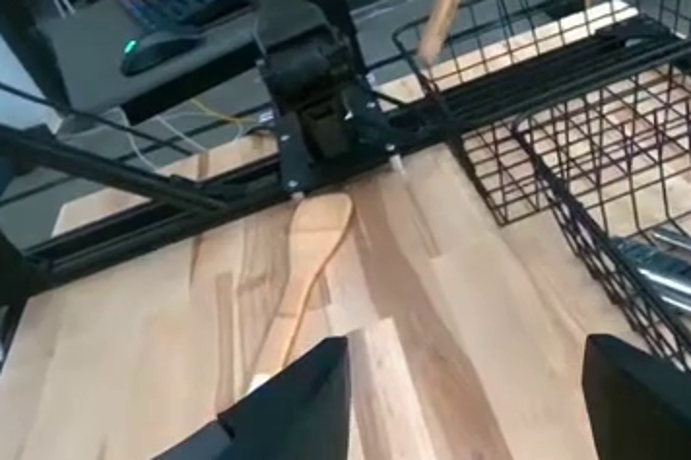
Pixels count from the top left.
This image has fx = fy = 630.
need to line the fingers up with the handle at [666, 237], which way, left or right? right
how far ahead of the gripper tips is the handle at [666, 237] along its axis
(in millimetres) 345
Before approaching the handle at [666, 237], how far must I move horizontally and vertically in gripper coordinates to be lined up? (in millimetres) right by 175; down by 100
